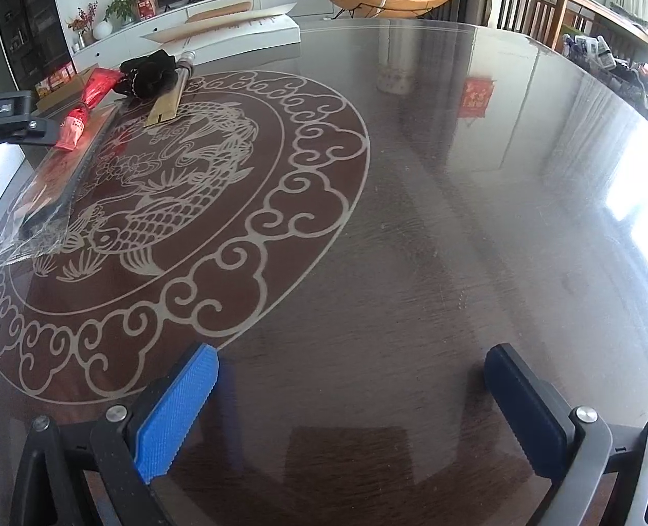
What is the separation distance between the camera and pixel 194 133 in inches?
8.50

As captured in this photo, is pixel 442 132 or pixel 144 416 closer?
pixel 144 416

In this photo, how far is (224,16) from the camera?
1.108 ft

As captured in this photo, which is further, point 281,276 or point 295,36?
point 295,36

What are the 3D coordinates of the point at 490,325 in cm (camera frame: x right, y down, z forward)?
(6.9, 2.7, 11.8)

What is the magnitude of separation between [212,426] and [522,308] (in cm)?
13.8

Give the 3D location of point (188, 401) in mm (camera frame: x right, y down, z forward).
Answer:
(-45, 45, 89)

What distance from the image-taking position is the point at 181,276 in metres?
0.14

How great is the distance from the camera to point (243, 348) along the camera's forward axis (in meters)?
0.12

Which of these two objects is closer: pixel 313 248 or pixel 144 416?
pixel 144 416

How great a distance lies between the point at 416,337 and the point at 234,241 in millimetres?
95

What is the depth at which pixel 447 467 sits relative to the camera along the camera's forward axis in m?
0.09

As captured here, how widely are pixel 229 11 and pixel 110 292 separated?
8.286 feet

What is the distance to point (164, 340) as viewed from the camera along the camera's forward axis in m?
0.12

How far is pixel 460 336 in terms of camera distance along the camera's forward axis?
0.12 metres

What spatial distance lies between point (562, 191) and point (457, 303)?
4.95 inches

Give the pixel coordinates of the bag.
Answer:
(51, 190)

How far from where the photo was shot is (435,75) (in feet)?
0.85
